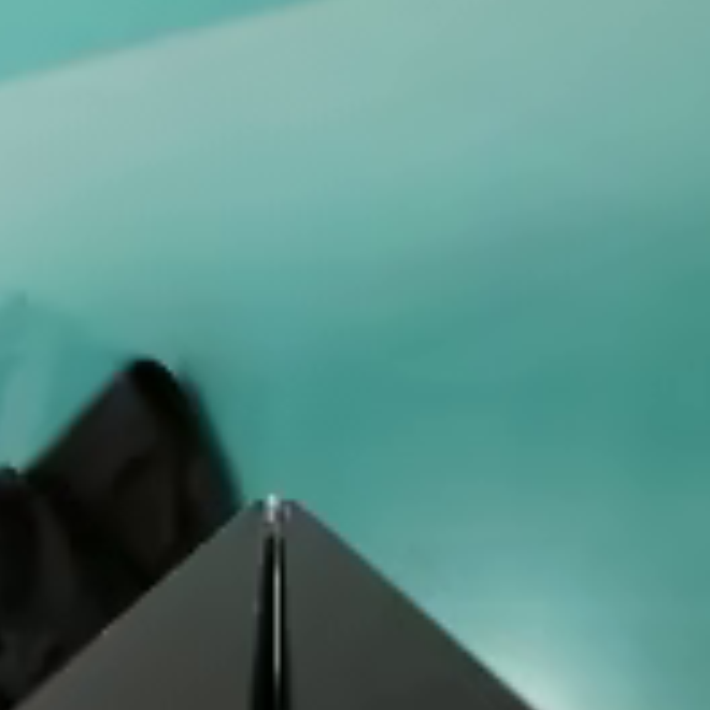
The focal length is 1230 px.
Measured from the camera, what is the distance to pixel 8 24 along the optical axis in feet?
2.761

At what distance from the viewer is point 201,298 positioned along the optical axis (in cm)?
66.6

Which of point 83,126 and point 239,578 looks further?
point 83,126

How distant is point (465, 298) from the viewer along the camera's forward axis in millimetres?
588

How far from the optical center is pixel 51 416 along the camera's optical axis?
0.689 meters

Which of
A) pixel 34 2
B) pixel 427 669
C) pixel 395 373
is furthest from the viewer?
pixel 34 2

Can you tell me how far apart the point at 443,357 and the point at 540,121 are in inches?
4.92

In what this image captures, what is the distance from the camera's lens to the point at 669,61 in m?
0.584

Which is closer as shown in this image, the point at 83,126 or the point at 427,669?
the point at 427,669

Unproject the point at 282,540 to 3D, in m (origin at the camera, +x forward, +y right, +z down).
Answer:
(0.153, -0.009, 0.023)

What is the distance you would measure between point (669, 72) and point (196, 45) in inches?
11.50

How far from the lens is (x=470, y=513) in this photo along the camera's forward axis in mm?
548

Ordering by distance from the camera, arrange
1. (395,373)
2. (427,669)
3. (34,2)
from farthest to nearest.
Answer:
(34,2) → (395,373) → (427,669)

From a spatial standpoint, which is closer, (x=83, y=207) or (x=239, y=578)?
(x=239, y=578)

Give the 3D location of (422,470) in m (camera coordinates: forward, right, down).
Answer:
(0.565, 0.030, 0.052)

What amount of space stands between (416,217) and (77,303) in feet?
0.711

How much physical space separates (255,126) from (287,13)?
0.074 metres

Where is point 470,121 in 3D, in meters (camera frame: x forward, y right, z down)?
(0.624, 0.057, -0.117)

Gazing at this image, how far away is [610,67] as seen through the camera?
0.598 m

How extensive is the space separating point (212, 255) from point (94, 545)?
17.2cm

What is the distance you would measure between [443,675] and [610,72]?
20.41 inches

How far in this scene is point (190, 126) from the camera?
0.719 meters

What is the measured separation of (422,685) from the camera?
0.114 metres
